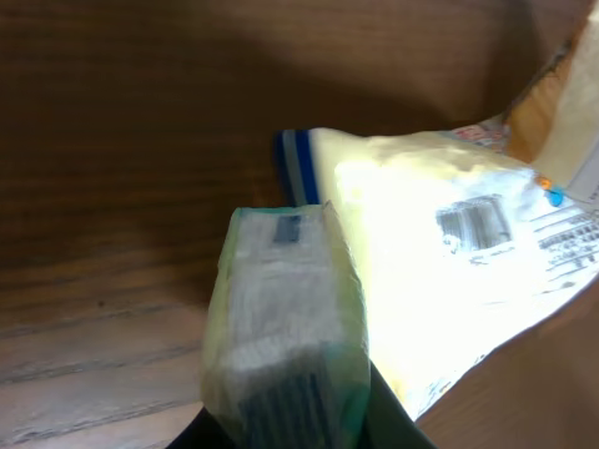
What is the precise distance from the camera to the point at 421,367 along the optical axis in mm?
133

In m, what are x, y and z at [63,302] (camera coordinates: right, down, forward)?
(-0.073, 0.024, 0.123)

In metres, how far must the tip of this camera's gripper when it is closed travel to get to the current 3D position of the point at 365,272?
0.034

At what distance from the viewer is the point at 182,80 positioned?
0.140 meters

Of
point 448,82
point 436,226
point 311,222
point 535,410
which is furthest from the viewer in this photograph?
point 535,410

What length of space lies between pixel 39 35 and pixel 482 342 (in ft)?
0.551

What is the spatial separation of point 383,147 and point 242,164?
0.060 m

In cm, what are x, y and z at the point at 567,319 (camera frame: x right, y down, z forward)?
(17.2, 6.1, 26.0)

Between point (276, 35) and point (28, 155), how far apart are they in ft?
0.320

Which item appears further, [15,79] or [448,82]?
[448,82]

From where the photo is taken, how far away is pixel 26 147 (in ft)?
0.386

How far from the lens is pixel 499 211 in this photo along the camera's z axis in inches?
4.76

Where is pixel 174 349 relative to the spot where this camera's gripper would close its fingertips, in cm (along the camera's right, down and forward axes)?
(-4.1, 1.0, 4.4)

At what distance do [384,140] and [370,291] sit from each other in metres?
0.043

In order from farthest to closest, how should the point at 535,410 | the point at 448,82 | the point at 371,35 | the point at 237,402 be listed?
1. the point at 535,410
2. the point at 448,82
3. the point at 371,35
4. the point at 237,402

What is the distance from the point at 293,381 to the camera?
0.212 feet

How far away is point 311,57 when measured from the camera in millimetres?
165

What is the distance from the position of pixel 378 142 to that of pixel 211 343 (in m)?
0.069

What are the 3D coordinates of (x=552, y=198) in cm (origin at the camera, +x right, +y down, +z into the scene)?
(8.3, -0.8, 13.3)

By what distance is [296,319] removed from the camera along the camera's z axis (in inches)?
2.71

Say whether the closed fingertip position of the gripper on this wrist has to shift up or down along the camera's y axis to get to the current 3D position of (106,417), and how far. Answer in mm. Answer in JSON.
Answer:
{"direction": "down", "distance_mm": 28}

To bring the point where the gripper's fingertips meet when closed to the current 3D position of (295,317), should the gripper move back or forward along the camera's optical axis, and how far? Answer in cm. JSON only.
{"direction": "back", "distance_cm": 2.6}

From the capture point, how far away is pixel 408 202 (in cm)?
10.9

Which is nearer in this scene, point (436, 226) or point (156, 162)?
point (436, 226)

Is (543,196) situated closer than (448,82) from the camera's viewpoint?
Yes

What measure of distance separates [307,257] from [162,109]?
88 millimetres

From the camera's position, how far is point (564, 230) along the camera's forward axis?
0.423 feet
